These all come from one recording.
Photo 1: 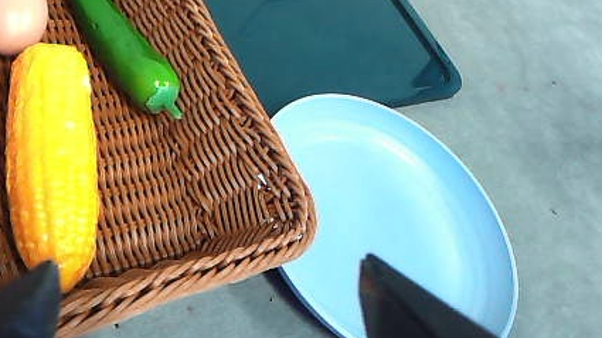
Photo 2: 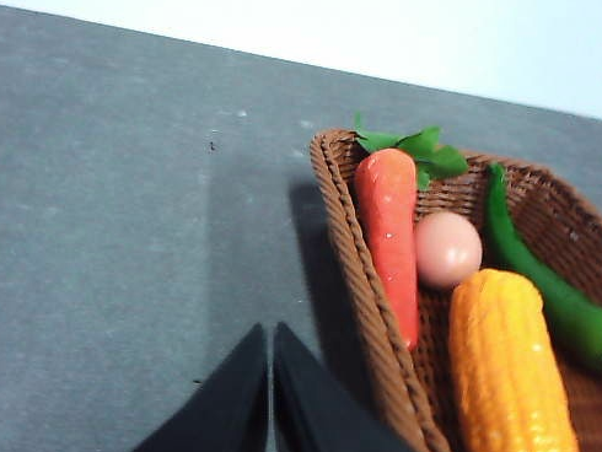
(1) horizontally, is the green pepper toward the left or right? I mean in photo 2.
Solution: right
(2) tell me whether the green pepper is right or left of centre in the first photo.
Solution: left
